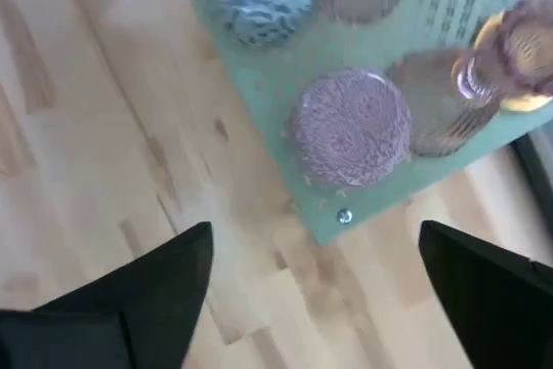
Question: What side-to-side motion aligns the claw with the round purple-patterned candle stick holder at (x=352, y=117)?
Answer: For the round purple-patterned candle stick holder at (x=352, y=117): 1.8 centimeters right.

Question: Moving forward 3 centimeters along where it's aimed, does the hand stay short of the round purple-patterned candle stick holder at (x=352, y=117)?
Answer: Yes.

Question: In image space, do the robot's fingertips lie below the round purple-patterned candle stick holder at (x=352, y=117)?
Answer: Yes.

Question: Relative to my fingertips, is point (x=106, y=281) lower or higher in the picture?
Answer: In the picture, point (x=106, y=281) appears lower than the fingertips.

